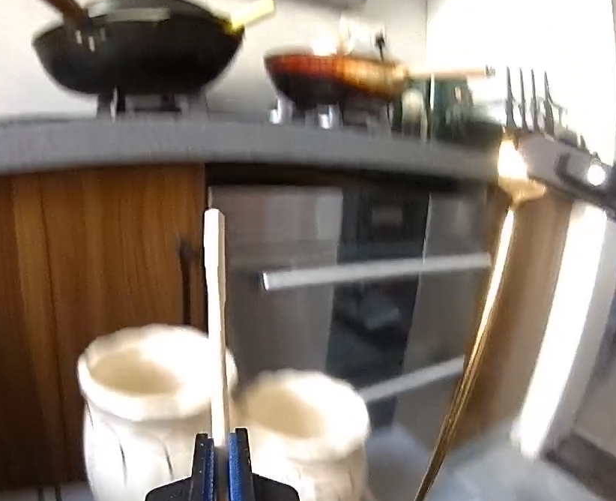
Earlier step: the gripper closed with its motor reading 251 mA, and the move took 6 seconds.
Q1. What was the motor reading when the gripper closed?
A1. 251 mA

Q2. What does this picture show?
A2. A gripper holds a thin pale stick near two cream pots, with a gold-coloured fork to the right and pans on a stove in the background.

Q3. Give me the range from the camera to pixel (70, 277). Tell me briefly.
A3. In camera coordinates, pixel (70, 277) has a depth of 447mm.

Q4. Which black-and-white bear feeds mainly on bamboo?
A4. The giant panda

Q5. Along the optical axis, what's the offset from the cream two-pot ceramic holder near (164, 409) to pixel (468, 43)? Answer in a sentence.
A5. Along the viewing axis, pixel (468, 43) lies beyond the cream two-pot ceramic holder near (164, 409) by 1115mm.

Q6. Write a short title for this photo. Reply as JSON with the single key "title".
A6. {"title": "Gripper Above Cream Pots in a Kitchen"}

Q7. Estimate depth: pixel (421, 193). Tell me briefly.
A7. Looking through the camera, pixel (421, 193) is about 753mm away.

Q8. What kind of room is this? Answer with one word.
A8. Kitchen

